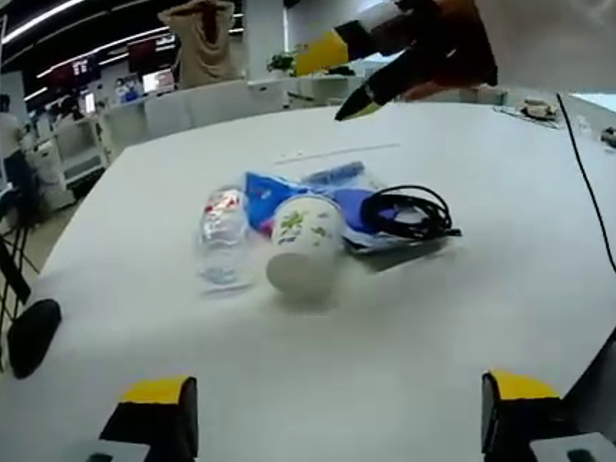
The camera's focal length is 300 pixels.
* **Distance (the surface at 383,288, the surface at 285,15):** 694 cm
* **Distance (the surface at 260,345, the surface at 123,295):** 18 cm
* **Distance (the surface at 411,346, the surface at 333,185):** 29 cm
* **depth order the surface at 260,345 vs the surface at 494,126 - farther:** the surface at 494,126
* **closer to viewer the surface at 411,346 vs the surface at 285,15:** the surface at 411,346
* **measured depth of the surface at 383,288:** 27 cm
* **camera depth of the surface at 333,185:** 45 cm
